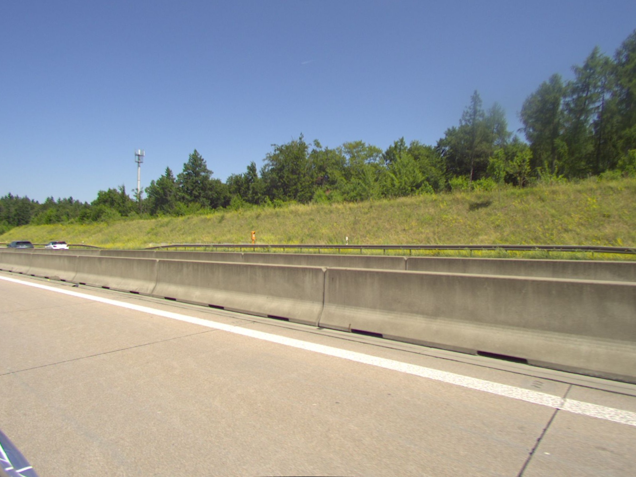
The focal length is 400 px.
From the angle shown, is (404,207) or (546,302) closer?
(546,302)

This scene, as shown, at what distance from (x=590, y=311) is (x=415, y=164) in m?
38.4

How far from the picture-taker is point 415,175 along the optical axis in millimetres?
41039

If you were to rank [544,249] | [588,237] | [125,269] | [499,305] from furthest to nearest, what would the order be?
1. [588,237]
2. [544,249]
3. [125,269]
4. [499,305]

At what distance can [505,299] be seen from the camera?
5169 mm

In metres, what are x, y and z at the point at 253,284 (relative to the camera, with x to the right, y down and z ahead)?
(-1.35, 0.93, 8.25)

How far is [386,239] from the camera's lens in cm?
3392

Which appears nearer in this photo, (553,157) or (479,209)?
(479,209)

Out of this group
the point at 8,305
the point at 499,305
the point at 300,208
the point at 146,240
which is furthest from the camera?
the point at 146,240

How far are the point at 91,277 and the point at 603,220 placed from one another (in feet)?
94.1

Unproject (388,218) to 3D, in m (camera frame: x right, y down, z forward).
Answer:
(6.59, -1.80, 37.04)

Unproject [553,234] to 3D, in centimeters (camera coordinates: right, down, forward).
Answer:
(1527, -27, 2619)

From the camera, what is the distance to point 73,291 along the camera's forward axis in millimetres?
12293

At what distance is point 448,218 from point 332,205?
19279mm

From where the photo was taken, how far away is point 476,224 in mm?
30729

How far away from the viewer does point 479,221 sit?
3069 centimetres

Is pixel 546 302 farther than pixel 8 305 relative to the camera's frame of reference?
No

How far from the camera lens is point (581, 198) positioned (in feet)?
93.6

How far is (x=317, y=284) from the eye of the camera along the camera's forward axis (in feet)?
23.5

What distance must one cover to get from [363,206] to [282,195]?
3660 centimetres

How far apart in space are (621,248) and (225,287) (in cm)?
1986

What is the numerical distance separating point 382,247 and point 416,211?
31.4ft

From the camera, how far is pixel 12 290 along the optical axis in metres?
12.5
